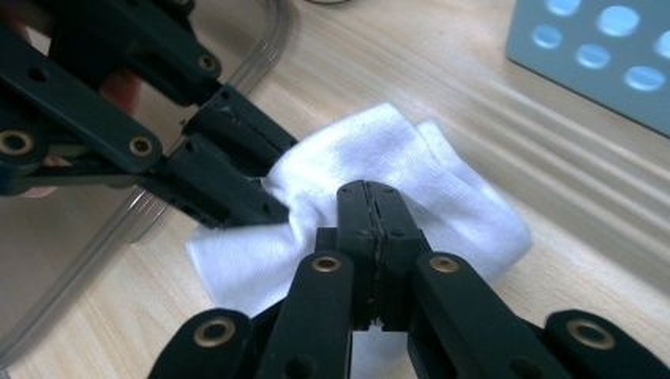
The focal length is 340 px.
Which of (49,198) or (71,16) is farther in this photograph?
(49,198)

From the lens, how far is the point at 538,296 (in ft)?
0.368

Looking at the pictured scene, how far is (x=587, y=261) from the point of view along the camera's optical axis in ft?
0.365

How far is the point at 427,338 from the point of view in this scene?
6.5 cm

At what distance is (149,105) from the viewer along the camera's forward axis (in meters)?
0.180

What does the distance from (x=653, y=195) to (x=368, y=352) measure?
0.347 ft

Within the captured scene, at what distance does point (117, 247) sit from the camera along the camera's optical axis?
0.160 metres

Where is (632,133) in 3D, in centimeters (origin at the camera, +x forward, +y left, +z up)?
(11.8, -10.3, 1.9)

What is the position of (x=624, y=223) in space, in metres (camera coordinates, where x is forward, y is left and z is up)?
(0.111, -0.095, -0.011)

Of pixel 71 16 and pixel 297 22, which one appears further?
pixel 297 22

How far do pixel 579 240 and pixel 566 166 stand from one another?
2.6cm

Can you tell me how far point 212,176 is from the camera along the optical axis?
0.093 metres

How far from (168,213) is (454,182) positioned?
0.130 meters

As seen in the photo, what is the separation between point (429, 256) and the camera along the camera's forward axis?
0.218ft

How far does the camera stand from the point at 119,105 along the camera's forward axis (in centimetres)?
11.2

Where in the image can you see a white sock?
(447, 185)

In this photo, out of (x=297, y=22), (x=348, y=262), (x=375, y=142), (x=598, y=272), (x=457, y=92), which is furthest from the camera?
(x=297, y=22)

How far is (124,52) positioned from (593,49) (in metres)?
0.141
